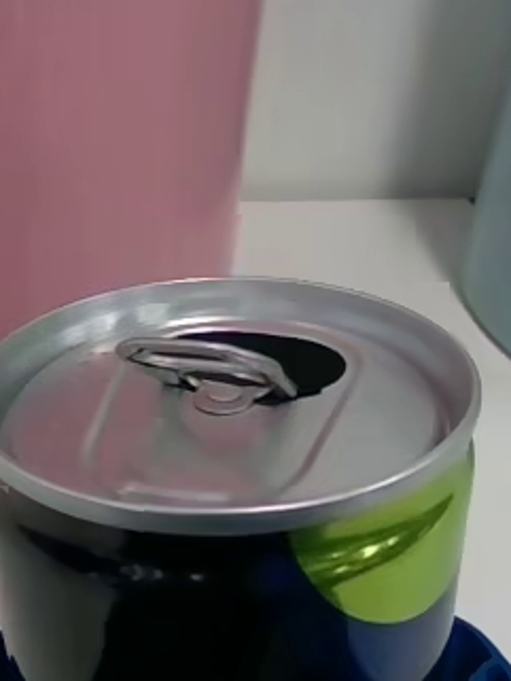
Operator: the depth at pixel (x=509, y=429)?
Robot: 10.4 inches
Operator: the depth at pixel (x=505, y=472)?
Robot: 9.9 inches
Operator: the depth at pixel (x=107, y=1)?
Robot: 4.9 inches
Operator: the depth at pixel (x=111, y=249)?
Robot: 6.1 inches
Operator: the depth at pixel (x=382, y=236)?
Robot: 13.4 inches
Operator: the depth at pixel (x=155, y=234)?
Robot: 6.4 inches
